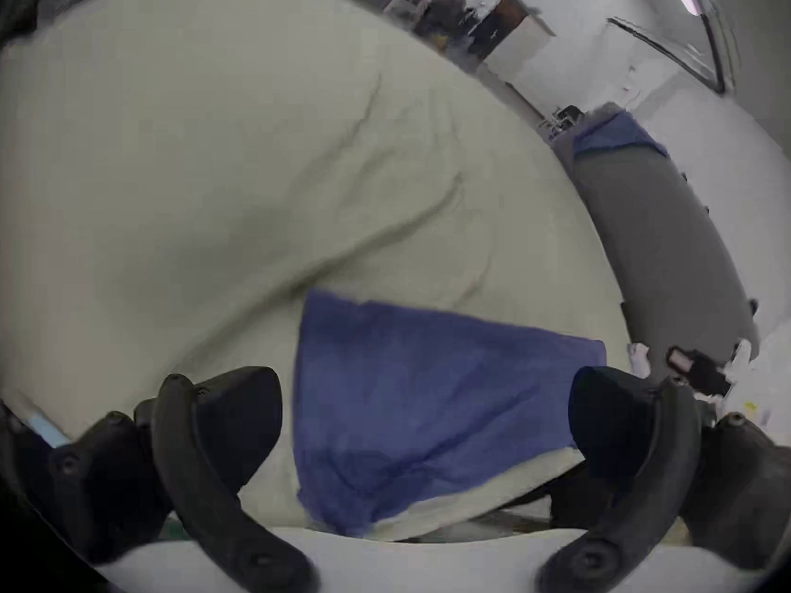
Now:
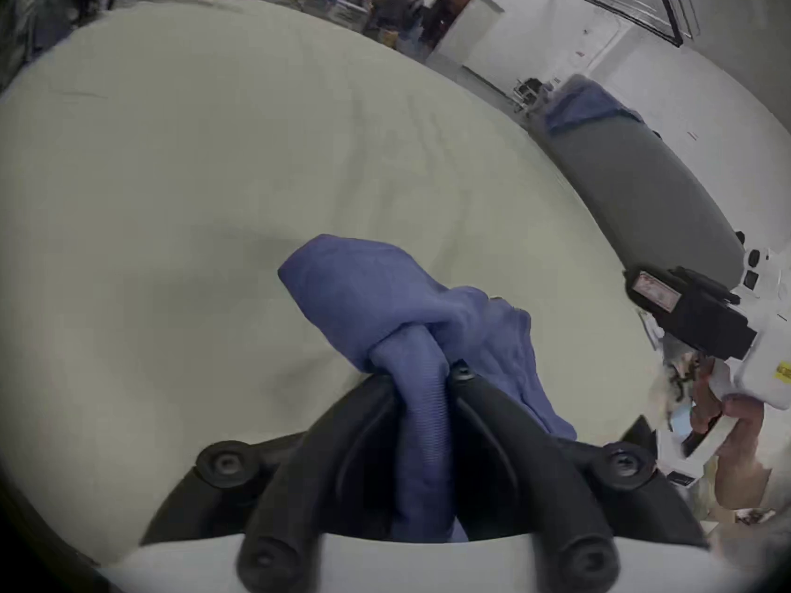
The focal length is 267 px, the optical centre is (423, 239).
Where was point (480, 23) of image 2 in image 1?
[530, 43]
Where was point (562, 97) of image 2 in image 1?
[594, 123]
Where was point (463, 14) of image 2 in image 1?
[514, 31]
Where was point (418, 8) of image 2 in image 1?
[470, 18]
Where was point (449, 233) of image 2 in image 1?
[433, 204]
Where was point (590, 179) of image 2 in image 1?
[607, 206]
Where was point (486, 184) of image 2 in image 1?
[489, 178]
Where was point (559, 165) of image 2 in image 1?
[578, 189]
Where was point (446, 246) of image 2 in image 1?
[425, 214]
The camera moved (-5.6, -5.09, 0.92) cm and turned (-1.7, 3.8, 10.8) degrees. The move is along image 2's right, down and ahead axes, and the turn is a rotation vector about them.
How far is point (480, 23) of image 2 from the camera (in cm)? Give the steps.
Same point in image 1: (530, 43)
Lens distortion: too large to triangulate
Depth by eye: about 533.0 cm
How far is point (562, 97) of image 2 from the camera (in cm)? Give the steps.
Same point in image 1: (594, 123)
Lens distortion: too large to triangulate
Depth by eye: about 123.1 cm
